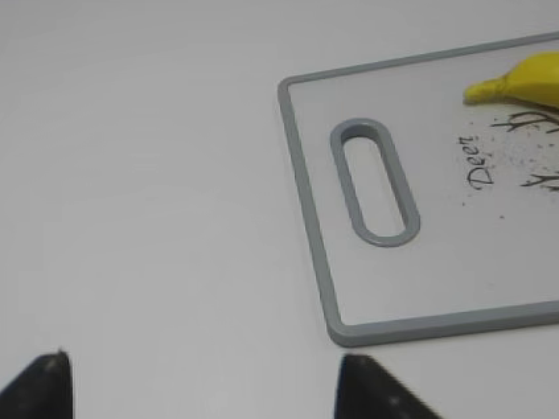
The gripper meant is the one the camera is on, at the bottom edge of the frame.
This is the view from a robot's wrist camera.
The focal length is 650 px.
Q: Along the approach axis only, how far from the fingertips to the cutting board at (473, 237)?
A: 0.261 meters.
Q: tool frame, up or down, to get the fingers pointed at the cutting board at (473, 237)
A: Down.
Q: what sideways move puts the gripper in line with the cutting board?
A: 0.164 meters to the right.
